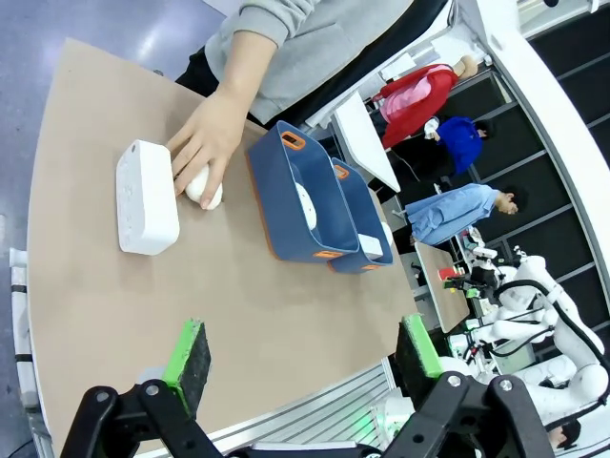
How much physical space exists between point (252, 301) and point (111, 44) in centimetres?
182.1

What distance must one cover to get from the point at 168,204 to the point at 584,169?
4958 mm

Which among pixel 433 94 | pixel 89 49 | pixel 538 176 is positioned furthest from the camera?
pixel 538 176

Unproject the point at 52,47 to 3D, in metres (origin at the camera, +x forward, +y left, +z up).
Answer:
(1.189, 1.232, 0.915)

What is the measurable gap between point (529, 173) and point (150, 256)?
17.014 feet

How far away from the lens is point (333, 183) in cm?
78.8

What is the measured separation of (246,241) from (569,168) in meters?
4.754

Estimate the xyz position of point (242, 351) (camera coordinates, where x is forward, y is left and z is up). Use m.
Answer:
(0.480, 0.090, -0.171)

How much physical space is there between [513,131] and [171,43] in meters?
4.685

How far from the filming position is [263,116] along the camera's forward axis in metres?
0.834

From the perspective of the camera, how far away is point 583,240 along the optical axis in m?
3.603

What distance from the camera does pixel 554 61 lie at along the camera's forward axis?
367.9 cm

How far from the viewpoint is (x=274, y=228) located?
62.6 cm

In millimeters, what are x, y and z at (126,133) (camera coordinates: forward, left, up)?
(450, 263, 149)

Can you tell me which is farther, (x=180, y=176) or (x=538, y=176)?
(x=538, y=176)

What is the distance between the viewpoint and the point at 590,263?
3.514 metres

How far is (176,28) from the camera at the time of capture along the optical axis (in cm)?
206.3

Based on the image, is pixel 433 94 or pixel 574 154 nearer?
pixel 433 94

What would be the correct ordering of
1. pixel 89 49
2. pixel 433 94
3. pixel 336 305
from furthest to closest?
pixel 433 94 > pixel 336 305 > pixel 89 49

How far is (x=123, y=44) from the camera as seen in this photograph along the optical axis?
1.597 m

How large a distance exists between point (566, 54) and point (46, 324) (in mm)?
5939

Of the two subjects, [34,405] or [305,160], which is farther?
[305,160]

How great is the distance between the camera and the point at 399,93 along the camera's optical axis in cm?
250.7
